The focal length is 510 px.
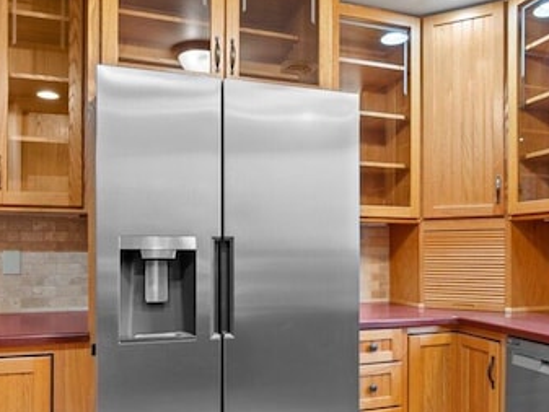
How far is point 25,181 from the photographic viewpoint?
2095 mm

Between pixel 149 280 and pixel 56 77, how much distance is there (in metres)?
1.04

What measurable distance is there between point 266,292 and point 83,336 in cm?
68

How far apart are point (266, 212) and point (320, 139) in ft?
1.10

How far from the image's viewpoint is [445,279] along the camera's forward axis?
101 inches

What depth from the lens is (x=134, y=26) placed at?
2.01 metres

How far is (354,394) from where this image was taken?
1.83 metres

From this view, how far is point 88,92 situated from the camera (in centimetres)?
188

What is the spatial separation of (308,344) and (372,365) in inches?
20.2

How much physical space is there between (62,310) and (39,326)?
43 cm

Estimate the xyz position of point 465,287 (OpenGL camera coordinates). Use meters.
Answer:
(0.95, -0.41, -2.52)

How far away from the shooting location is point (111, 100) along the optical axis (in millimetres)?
1647

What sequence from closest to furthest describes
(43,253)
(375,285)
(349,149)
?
(349,149) → (43,253) → (375,285)

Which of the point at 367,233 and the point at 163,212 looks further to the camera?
the point at 367,233

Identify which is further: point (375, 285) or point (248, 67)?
point (375, 285)

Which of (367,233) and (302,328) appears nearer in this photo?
(302,328)

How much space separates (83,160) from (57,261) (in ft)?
1.85

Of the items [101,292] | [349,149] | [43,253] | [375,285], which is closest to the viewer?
[101,292]

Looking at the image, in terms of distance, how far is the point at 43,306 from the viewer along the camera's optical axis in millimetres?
2326

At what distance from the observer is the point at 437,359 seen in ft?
7.40

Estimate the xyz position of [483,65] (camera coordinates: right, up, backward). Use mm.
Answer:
(1009, 670, -2541)

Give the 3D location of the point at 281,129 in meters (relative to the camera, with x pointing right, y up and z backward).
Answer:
(0.02, 0.26, -1.81)

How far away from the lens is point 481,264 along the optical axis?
249cm
